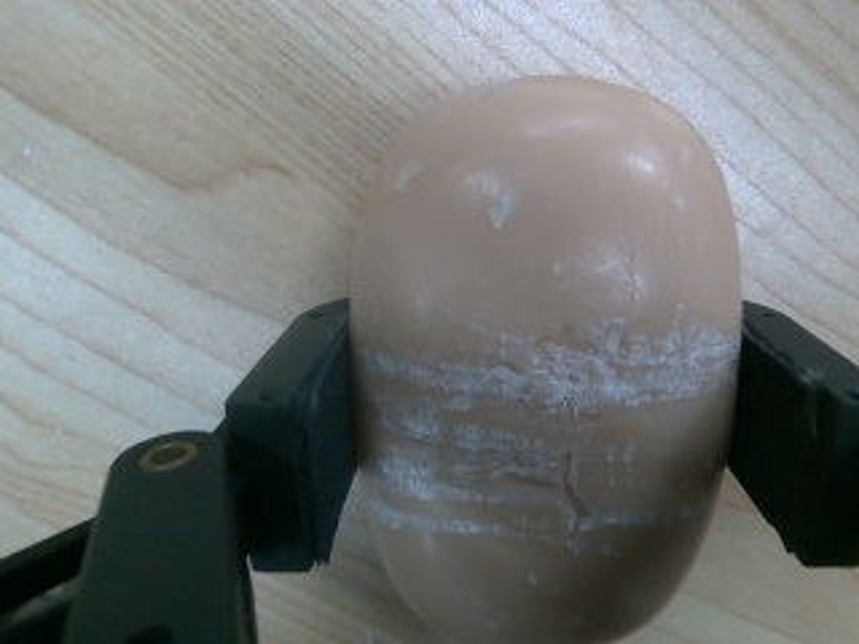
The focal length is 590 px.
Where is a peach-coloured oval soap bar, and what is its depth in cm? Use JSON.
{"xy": [546, 309], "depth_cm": 6.7}
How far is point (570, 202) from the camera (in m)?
0.066
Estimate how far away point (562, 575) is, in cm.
7.5
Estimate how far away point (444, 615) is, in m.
0.079
